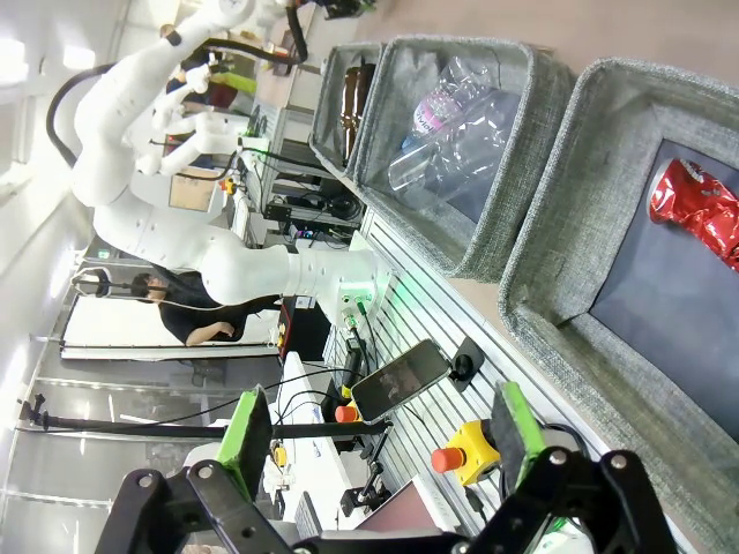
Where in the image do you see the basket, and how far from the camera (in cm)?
[555, 254], 33.4 cm

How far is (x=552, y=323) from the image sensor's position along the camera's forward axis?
336 millimetres

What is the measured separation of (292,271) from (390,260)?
22.0 cm

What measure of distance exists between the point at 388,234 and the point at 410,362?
1.260 ft

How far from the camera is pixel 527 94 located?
288 millimetres

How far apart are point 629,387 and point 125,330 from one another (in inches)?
140.76

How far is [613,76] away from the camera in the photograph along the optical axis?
0.776ft

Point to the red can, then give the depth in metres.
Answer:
(700, 207), 0.206 metres

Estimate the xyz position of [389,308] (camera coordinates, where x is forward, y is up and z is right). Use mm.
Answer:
(922, -52, 45)

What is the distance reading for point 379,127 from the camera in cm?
56.3

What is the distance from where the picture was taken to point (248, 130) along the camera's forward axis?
92.48 inches

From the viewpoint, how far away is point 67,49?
2.47m

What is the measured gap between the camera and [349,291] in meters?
0.95

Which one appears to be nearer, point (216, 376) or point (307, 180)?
point (307, 180)

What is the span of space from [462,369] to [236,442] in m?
0.62

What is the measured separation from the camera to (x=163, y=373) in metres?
3.60

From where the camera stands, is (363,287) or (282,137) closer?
(363,287)

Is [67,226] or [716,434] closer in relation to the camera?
[716,434]

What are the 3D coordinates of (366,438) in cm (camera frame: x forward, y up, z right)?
(93.4, -35.8, -0.7)
